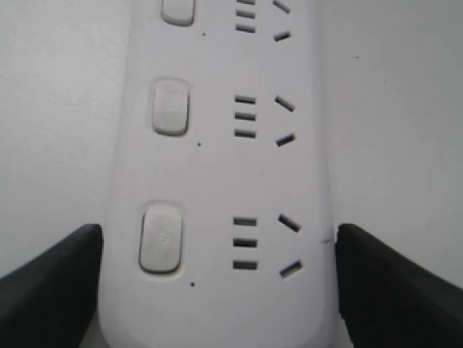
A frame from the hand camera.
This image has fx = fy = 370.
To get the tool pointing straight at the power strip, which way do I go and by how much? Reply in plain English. 1 millimeter left and 28 millimeters up, then it's aligned.
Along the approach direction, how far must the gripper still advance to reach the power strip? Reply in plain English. Around 7 millimeters to go.
